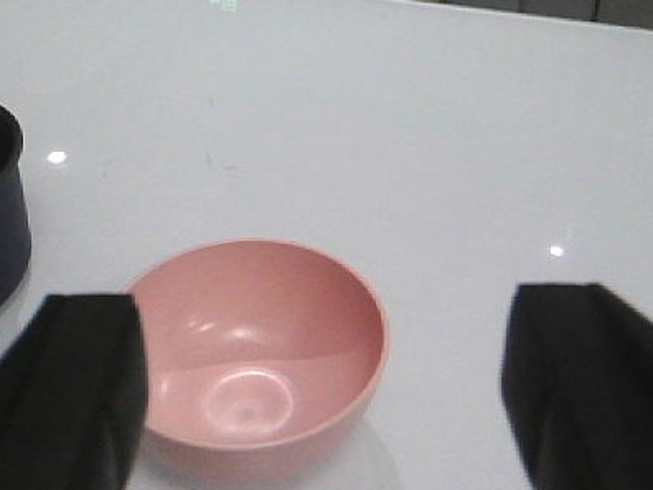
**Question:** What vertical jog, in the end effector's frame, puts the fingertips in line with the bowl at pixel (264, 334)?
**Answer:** Down: 7.0 inches.

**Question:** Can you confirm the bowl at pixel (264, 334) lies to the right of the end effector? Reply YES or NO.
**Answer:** NO.

